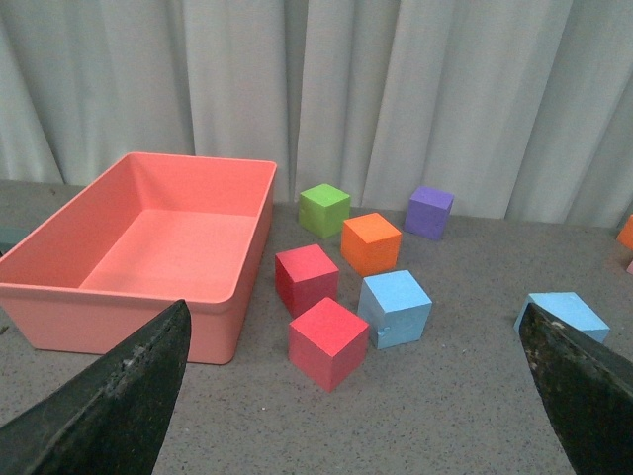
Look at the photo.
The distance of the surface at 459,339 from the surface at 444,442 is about 14.1 cm.
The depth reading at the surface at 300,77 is 62.8 cm.
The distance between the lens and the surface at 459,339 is 47.2 cm.
